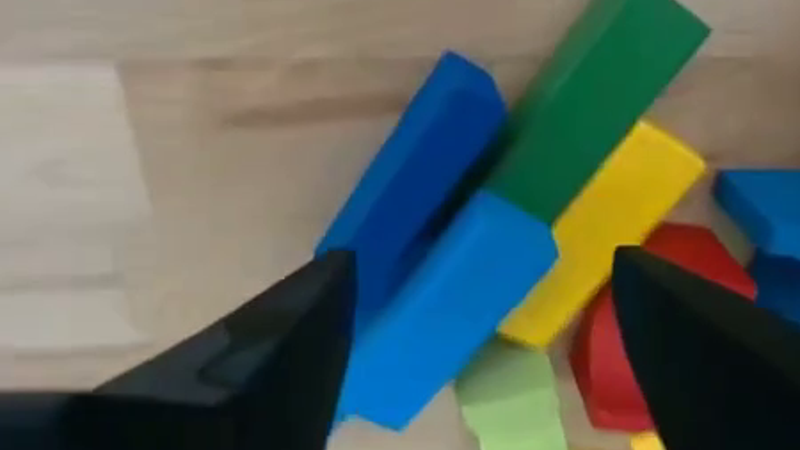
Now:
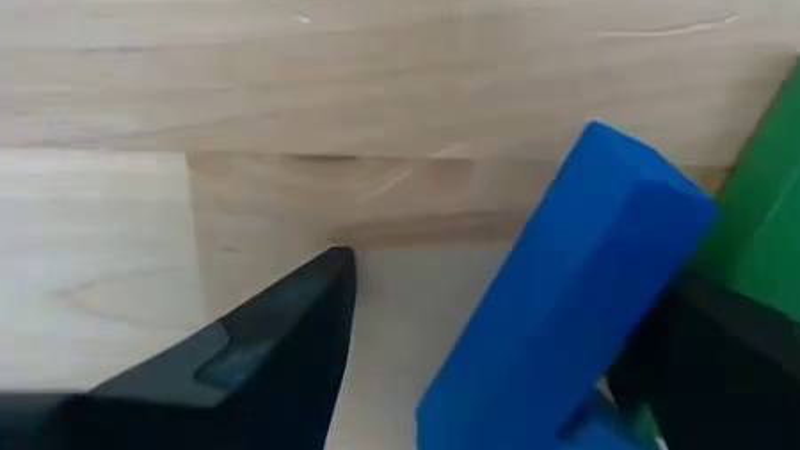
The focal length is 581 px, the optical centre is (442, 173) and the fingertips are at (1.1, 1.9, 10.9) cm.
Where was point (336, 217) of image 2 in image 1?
[232, 106]
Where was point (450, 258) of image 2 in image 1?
[317, 133]
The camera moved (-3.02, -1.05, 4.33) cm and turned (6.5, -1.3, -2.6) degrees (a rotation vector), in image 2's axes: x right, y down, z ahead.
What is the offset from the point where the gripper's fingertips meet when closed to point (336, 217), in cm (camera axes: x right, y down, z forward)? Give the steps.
Match in image 1: (232, 106)
Lens distortion: small
Without the rotation = (232, 106) rotated by (-6.5, 1.3, 2.6) degrees = (250, 163)
Shift in x = 250 - 336 = -86 px
Pixels from centre = 250 - 442 = -192 px
Depth = (focal length · move right - pixels from centre · move ahead) / shift = (581 · (-3.02) - (-192) · 4.33) / (-86) = (-1754.62 - (-831.36)) / (-86) = -923.26 / (-86) = 10.7 cm
Right of the camera = (x - centre x) · depth / focal length = (336 - 442) · 10.7 / 581 = -2.0 cm
Down from the camera = (y - centre y) · depth / focal length = (217 - 173) · 10.7 / 581 = 0.8 cm
Offset = (right, down, depth) - fingertips = (-2.0, 0.8, 10.7) - (1.1, 1.9, 10.9) = (-3.1, -1.1, -0.2) cm
Would closing now pinch that exact spot? maybe
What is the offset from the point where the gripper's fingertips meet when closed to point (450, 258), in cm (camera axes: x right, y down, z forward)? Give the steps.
Match in image 1: (317, 133)
Lens distortion: small
Without the rotation = (317, 133) rotated by (-6.5, 1.3, 2.6) degrees = (331, 194)
Shift in x = 331 - 450 = -119 px
Pixels from centre = 331 - 442 = -111 px
Depth = (focal length · move right - pixels from centre · move ahead) / shift = (581 · (-3.02) - (-111) · 4.33) / (-119) = (-1754.62 - (-480.63)) / (-119) = -1273.99 / (-119) = 10.7 cm
Right of the camera = (x - centre x) · depth / focal length = (450 - 442) · 10.7 / 581 = 0.1 cm
Down from the camera = (y - centre y) · depth / focal length = (258 - 173) · 10.7 / 581 = 1.6 cm
Offset = (right, down, depth) - fingertips = (0.1, 1.6, 10.7) - (1.1, 1.9, 10.9) = (-1.0, -0.3, -0.2) cm
Would closing now pinch that exact spot? yes
